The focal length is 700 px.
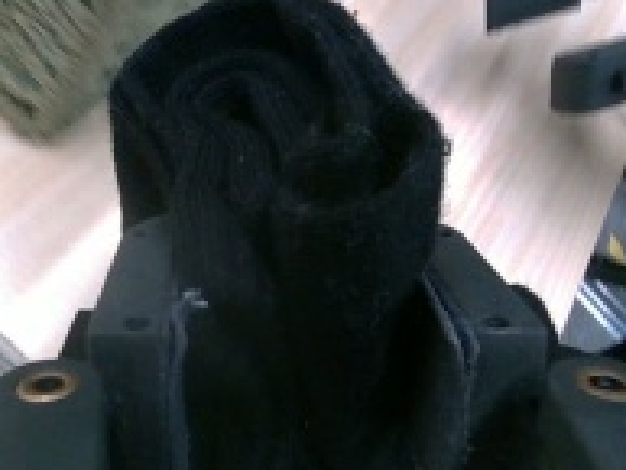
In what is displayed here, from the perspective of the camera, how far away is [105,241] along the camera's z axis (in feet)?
0.675

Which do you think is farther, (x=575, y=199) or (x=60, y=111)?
(x=575, y=199)

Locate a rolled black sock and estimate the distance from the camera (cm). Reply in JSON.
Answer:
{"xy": [270, 183], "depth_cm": 8.3}

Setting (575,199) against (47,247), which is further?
(575,199)

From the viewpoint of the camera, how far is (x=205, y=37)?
93mm

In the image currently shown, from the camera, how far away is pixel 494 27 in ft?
0.970

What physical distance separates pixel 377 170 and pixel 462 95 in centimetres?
26.8

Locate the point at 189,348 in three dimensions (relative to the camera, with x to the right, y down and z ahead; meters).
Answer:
(-0.014, 0.013, 0.079)

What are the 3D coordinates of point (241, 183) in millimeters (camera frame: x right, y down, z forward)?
(-9, -6, 84)

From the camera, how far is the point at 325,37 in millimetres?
89

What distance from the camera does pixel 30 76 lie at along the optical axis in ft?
0.593

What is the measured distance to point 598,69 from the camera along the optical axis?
251 millimetres

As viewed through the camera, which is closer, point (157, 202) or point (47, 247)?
point (157, 202)

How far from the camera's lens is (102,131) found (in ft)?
0.710

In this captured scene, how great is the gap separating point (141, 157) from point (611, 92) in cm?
21.0

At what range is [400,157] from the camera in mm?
83

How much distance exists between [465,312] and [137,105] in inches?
1.91
